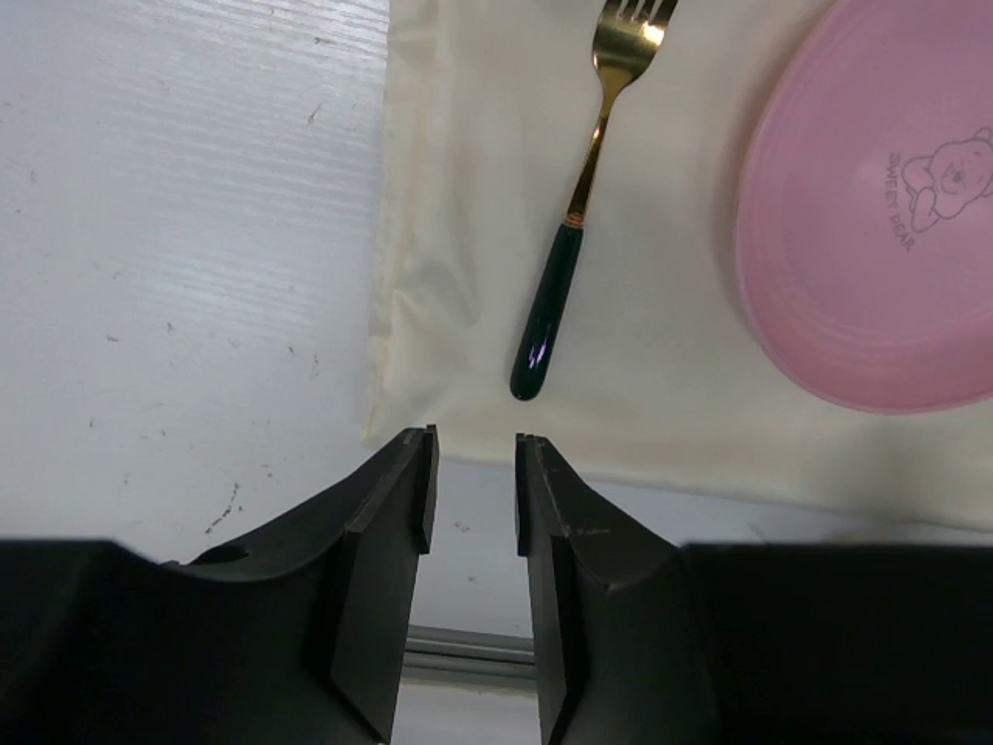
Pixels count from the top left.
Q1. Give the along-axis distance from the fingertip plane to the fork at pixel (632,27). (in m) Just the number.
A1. 0.150

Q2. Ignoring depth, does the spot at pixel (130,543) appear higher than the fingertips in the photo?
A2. no

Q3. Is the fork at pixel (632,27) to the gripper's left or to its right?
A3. right

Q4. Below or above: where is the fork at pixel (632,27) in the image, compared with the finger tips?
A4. above

